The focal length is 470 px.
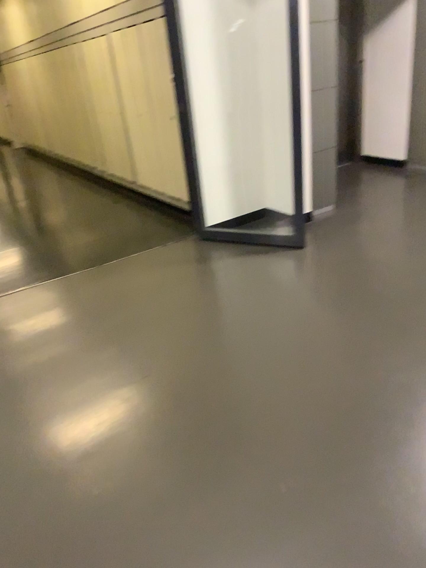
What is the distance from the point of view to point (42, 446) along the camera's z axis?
203 cm

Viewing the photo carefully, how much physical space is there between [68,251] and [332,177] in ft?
8.08

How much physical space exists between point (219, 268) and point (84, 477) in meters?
1.95

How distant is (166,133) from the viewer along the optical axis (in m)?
4.34

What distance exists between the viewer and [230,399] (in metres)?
2.18

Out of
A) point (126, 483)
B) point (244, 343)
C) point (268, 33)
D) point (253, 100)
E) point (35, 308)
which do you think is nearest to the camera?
point (126, 483)

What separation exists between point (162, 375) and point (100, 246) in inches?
84.0

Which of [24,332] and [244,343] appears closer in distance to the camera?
[244,343]

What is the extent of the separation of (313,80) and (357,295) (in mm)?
1573

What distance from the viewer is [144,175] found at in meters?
4.92

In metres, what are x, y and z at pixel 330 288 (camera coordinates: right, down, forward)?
(0.76, 0.07, 3.02)

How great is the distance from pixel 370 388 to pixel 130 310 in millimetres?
1598

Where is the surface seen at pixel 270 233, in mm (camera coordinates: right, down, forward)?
(506, -387, 4047)

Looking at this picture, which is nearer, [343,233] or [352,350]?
[352,350]

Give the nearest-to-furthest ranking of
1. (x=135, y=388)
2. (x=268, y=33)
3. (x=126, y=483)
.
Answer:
1. (x=126, y=483)
2. (x=135, y=388)
3. (x=268, y=33)

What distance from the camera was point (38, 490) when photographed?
182 centimetres

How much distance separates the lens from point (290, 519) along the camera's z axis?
1.58 meters

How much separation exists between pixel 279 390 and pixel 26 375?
1364mm

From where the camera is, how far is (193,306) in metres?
3.04

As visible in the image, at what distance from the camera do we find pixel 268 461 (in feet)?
5.97

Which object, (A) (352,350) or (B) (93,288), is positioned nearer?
(A) (352,350)

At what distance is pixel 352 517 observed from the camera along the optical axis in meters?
1.56

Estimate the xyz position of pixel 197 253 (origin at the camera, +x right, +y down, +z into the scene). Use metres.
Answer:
(-0.12, -0.20, 3.85)
